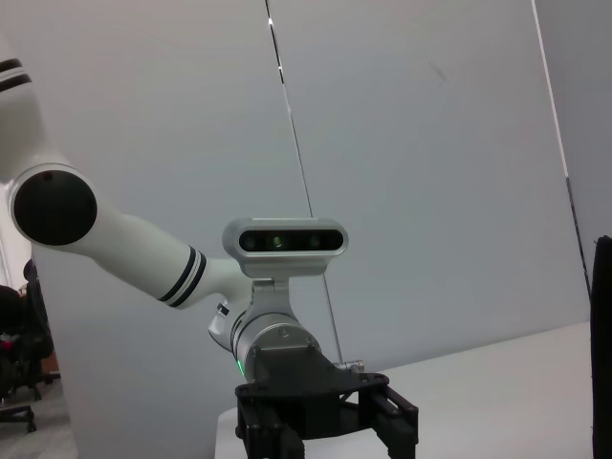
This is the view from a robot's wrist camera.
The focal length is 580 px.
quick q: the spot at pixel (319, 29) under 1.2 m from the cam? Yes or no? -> Yes.
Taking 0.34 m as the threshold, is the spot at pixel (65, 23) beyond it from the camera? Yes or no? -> Yes.
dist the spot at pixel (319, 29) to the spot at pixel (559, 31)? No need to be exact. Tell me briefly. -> Somewhere around 0.35 m.
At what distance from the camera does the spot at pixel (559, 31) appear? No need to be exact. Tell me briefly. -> Approximately 0.85 m.
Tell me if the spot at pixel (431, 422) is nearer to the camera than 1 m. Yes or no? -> Yes.
